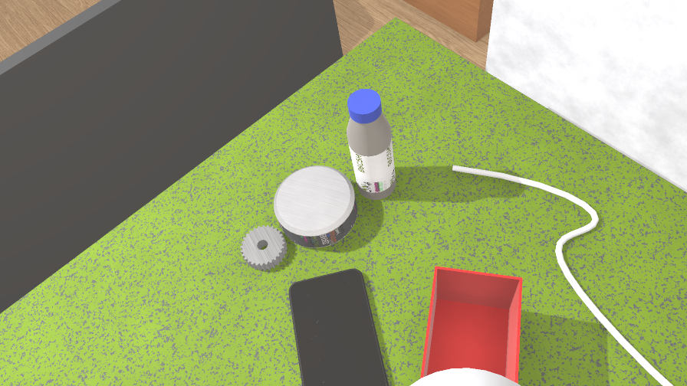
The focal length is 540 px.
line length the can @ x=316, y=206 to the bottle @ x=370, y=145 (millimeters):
91
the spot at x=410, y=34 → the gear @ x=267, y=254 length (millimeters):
356
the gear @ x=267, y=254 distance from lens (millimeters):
551
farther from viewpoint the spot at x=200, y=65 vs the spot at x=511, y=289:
spot at x=200, y=65
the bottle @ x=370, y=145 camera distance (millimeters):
502
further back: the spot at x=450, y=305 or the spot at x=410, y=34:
spot at x=410, y=34
